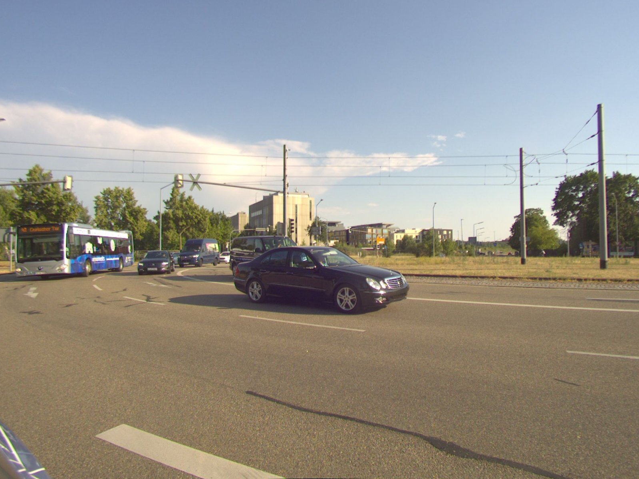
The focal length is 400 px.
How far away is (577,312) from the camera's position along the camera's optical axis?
8576mm

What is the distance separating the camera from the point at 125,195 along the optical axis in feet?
156

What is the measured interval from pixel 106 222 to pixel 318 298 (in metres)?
44.9

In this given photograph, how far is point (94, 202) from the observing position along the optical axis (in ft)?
151

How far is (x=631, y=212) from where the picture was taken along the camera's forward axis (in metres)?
73.9

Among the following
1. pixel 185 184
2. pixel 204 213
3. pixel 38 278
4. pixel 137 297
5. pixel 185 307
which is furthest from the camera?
pixel 204 213

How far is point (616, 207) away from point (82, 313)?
89.2 meters

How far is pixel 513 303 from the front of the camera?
991 cm

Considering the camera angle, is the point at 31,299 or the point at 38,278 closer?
the point at 31,299

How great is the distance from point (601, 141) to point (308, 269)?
1956 cm

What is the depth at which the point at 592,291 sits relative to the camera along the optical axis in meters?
12.3

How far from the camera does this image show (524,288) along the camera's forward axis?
13.0m

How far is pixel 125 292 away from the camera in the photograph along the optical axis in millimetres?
14867

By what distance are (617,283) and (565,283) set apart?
61.4 inches

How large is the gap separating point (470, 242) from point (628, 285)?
6878 cm

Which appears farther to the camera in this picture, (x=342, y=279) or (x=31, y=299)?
(x=31, y=299)

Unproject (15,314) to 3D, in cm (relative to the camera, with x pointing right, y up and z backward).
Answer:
(-738, -177, -971)

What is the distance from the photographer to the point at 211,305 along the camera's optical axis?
1070 centimetres

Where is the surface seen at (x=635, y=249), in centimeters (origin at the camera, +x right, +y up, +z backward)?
(5825, -181, -7329)

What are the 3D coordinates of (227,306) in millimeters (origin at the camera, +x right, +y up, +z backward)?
(-2395, -1689, -10374)

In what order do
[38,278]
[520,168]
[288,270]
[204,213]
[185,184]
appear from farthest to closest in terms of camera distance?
[204,213] → [520,168] → [185,184] → [38,278] → [288,270]

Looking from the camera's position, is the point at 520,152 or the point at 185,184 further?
the point at 520,152

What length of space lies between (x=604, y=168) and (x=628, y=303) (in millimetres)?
14642
